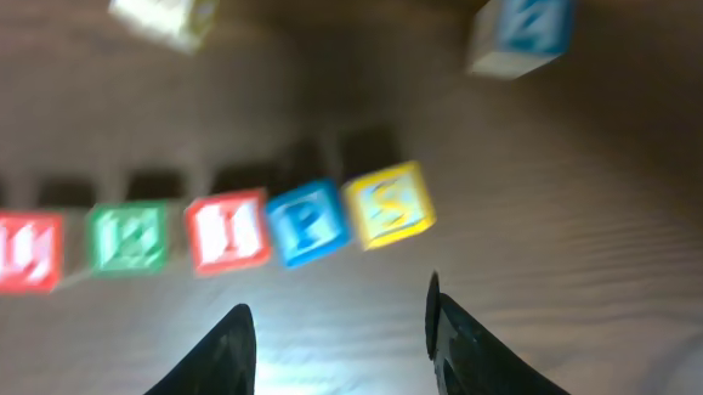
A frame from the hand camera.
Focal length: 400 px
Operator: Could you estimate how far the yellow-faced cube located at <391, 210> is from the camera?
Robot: 17 cm
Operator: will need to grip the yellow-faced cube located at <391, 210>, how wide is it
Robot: 3 cm
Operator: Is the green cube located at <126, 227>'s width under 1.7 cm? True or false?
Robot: False
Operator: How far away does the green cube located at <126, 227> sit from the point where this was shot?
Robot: 16 cm
